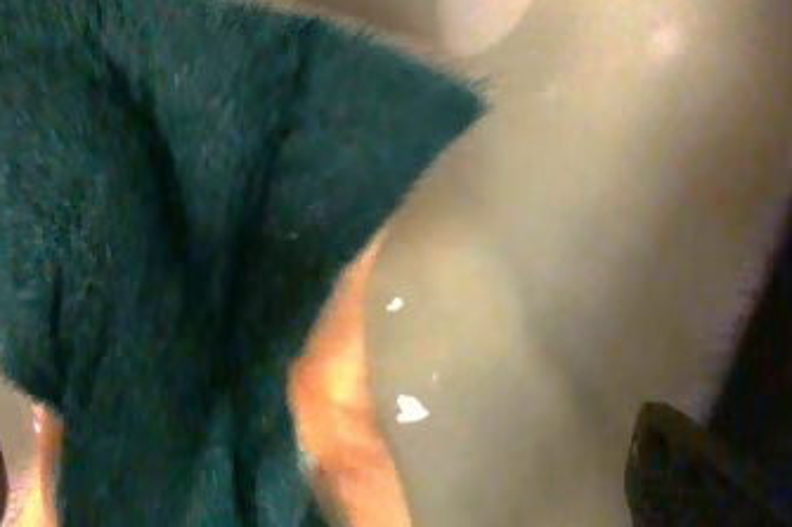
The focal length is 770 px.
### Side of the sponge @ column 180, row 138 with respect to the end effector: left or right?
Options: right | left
left

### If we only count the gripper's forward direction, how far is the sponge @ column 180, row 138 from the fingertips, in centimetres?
1.0 cm

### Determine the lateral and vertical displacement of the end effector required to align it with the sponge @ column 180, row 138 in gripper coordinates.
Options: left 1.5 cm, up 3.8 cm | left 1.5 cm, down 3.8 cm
left 1.5 cm, up 3.8 cm

